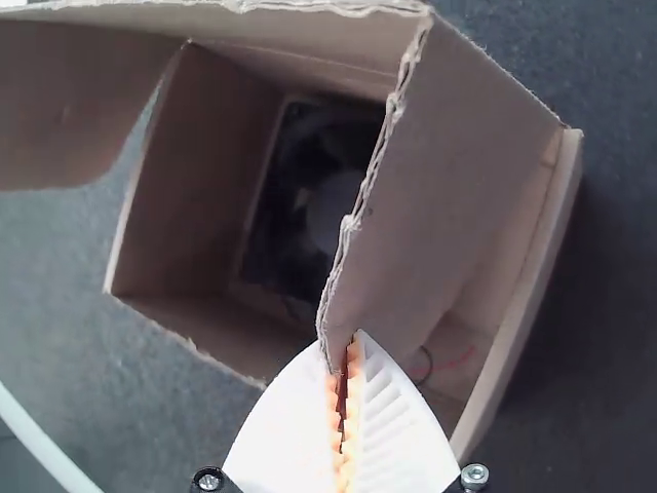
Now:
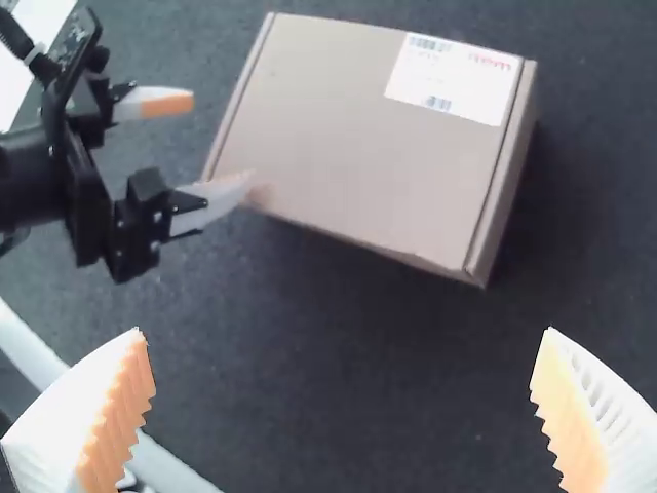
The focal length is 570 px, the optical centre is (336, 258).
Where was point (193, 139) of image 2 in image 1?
hidden
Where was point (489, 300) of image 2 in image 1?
[507, 416]
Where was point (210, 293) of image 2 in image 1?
[174, 384]
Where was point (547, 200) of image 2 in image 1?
[592, 277]
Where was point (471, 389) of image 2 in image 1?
out of view
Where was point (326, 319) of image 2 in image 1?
hidden
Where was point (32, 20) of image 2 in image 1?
out of view
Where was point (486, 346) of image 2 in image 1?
[501, 473]
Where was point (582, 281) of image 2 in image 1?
[633, 391]
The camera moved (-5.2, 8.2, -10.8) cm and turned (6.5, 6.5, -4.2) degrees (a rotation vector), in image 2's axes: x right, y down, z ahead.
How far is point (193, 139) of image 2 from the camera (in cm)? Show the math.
In image 1: hidden, so can't triangulate
Depth by eye ~ 45.3 cm
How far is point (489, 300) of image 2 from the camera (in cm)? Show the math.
In image 1: (507, 416)
Lens distortion: too large to triangulate
Depth by eye ~ 35.7 cm
